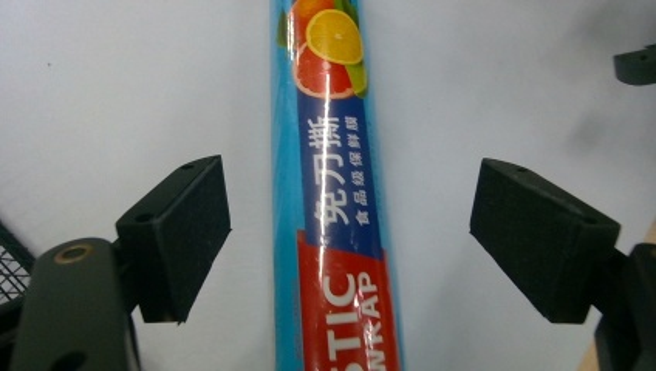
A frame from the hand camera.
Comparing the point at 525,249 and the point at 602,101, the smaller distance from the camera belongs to the point at 525,249.
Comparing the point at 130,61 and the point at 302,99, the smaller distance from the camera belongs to the point at 302,99.
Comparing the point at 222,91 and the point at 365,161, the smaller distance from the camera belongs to the point at 365,161.
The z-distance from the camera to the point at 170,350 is 7.0 inches.
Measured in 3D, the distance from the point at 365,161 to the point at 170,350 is 5.6 inches.
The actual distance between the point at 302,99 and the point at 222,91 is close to 3.7 inches.
